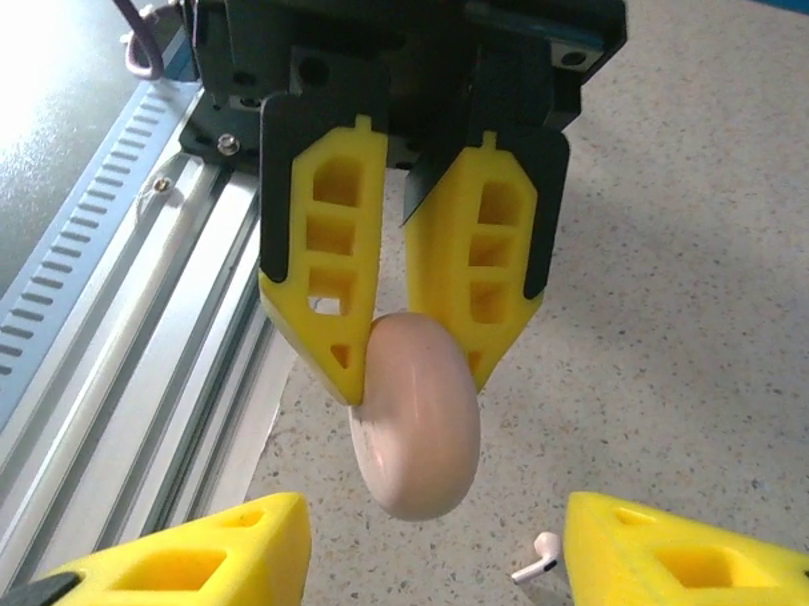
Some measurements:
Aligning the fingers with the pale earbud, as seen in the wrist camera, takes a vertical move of 5.9 inches down.
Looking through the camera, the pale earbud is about 10.6 inches away.
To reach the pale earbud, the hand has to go right.
